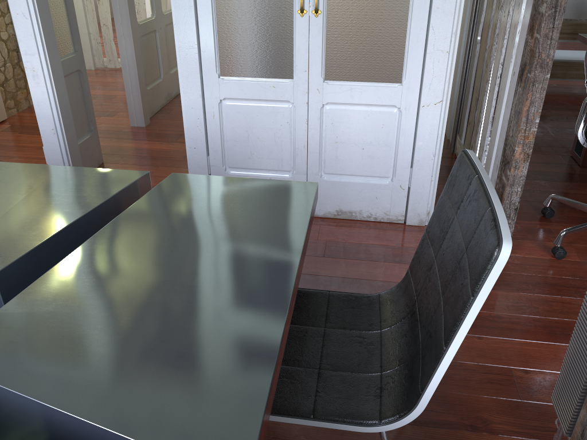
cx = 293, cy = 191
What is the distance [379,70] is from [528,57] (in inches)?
24.6

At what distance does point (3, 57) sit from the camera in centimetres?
402

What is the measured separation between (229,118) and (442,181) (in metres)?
1.38

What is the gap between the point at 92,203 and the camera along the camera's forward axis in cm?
147

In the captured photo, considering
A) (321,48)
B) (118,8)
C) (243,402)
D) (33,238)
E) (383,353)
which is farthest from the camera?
(118,8)

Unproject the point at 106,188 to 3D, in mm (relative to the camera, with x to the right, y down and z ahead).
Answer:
(-572, -11, 1555)

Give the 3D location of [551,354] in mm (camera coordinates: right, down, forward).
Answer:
(932, 589, 1835)

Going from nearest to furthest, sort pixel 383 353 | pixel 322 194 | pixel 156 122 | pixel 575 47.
pixel 383 353 → pixel 322 194 → pixel 156 122 → pixel 575 47

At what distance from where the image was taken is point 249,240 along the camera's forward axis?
50.9 inches

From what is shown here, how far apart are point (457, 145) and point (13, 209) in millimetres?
2714

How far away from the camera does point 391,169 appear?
2533 mm

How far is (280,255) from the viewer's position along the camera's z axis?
48.7 inches

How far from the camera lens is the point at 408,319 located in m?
1.23

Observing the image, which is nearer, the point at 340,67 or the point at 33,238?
the point at 33,238

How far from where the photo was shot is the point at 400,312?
4.20 feet

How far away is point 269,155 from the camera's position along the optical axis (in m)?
2.59

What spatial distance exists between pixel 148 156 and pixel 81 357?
8.55 ft

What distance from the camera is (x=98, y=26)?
7950 millimetres

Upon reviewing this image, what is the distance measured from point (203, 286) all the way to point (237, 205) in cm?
37

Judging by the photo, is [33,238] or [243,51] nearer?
[33,238]

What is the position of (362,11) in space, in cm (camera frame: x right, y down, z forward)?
(30, -78, 221)

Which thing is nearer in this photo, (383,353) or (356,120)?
(383,353)

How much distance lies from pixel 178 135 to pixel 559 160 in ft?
8.73
